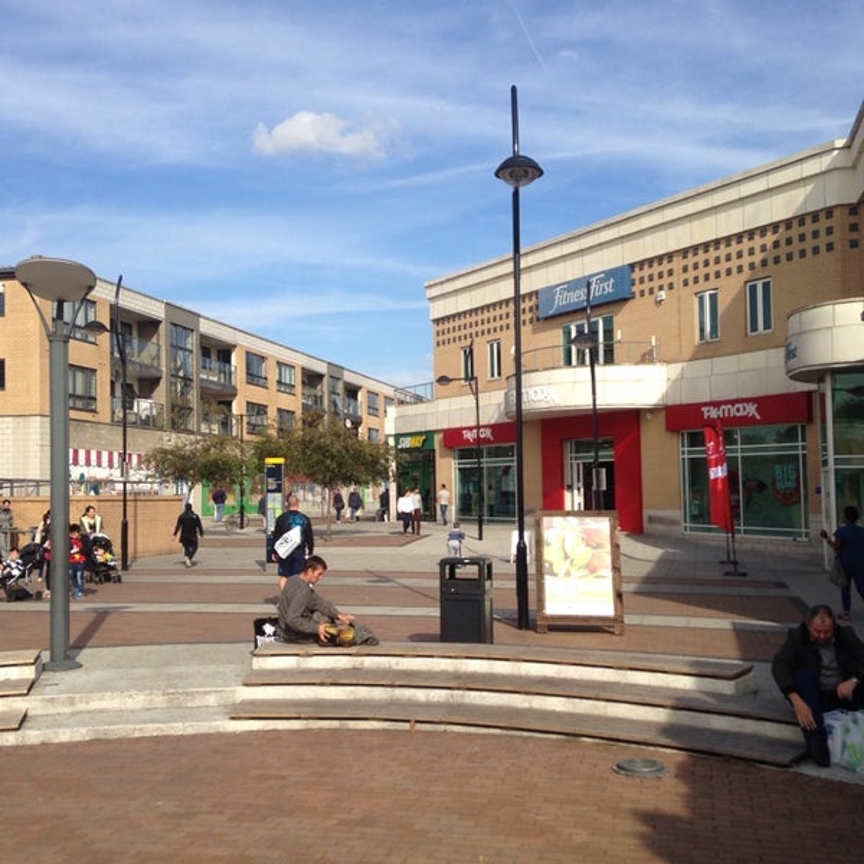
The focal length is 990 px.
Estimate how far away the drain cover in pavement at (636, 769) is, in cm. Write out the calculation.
Edges: (612, 768), (666, 768)
Actual span ≈ 38.3 cm
Span in the image = 666 − 612 = 54 px
Depth = focal length × actual span / span in the image = 990 × 38.3 / 54 = 702.2 cm
